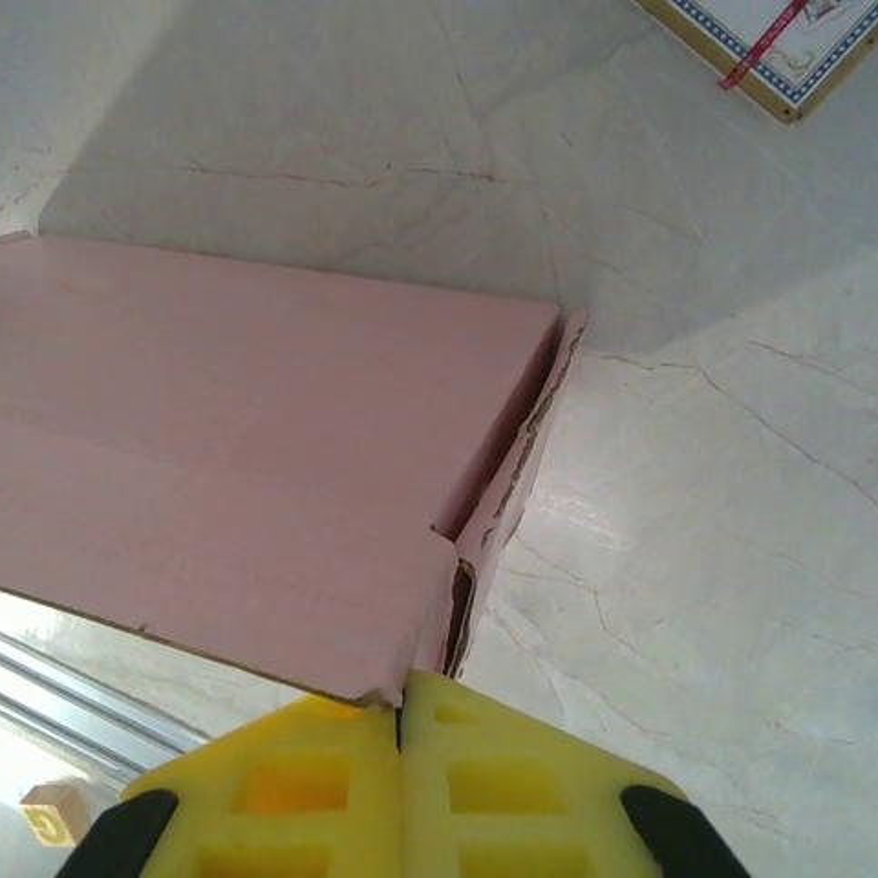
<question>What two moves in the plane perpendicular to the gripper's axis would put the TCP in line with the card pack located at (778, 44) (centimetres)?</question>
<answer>right 8.8 centimetres; up 8.2 centimetres</answer>
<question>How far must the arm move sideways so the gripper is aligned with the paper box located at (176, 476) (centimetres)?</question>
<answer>left 3.5 centimetres</answer>
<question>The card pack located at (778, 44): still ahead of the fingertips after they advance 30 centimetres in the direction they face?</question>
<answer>no</answer>
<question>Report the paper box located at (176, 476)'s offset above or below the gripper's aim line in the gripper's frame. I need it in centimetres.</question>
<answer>up 1.7 centimetres</answer>
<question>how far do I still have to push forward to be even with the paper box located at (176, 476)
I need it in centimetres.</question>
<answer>~3.2 centimetres</answer>
